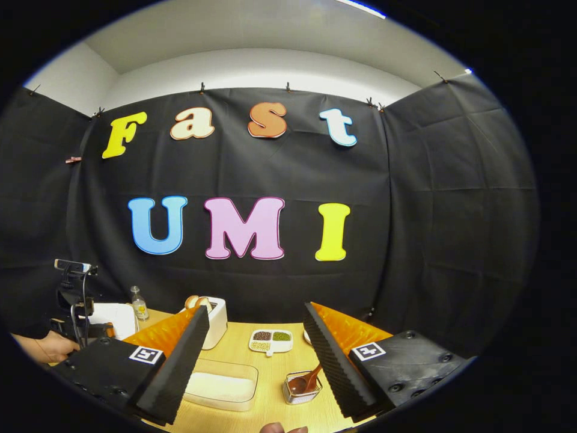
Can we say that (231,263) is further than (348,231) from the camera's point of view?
No

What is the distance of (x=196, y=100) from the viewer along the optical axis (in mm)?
838

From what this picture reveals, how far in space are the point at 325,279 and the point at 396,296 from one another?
44.3 cm

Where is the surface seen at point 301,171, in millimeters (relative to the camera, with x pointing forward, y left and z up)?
(900, -67, 241)

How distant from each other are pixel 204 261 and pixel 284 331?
505 mm

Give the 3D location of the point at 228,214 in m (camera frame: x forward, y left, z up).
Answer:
(0.826, 0.264, 0.008)

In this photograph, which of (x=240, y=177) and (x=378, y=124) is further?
(x=378, y=124)

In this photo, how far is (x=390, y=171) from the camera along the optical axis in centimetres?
101.2

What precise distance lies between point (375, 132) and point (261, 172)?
778 millimetres

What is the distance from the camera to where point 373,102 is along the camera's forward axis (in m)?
1.042

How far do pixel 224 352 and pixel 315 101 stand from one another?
56.16 inches

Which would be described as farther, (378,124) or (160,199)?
(378,124)

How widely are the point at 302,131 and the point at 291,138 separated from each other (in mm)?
78

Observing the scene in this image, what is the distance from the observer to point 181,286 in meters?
0.786

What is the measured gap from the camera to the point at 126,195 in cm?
71.0

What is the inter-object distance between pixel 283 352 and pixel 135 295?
64.4 centimetres

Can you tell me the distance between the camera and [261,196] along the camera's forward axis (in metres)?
0.858

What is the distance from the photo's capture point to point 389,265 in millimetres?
953

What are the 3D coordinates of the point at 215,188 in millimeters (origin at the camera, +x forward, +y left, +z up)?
(834, 332, 149)

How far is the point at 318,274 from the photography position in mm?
889

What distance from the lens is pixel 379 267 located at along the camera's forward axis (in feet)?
3.190
